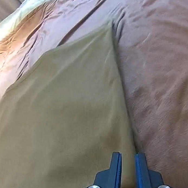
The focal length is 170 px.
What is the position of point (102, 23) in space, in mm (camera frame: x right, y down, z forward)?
(15, -181, 424)

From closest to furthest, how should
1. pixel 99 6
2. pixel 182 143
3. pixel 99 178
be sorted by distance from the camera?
pixel 99 178
pixel 182 143
pixel 99 6

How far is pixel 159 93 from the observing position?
8.34 inches

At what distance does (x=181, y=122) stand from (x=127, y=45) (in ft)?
0.614

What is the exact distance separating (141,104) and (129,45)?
136 millimetres

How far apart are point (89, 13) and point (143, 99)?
1.428ft

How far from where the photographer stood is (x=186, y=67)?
212 mm

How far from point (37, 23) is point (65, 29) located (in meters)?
0.486

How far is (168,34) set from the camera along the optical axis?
26.1 cm

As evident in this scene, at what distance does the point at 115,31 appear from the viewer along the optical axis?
35.9 cm

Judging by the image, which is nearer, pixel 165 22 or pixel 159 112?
pixel 159 112

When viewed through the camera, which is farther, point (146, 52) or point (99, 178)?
point (146, 52)

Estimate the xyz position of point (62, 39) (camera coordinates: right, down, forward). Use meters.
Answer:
(-0.104, -0.175, 0.532)

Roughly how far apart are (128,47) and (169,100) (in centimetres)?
14.8

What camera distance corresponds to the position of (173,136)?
0.172 metres

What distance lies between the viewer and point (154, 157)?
17.3cm

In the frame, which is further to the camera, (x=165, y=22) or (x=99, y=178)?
(x=165, y=22)

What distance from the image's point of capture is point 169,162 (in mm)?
161

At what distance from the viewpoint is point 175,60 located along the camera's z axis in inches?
9.05

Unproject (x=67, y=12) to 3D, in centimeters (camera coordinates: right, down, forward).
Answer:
(-13.4, -36.9, 72.2)

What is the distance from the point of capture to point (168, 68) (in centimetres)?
22.8

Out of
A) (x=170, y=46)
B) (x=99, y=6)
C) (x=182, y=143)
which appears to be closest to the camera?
(x=182, y=143)

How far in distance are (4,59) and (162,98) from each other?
1.126 meters
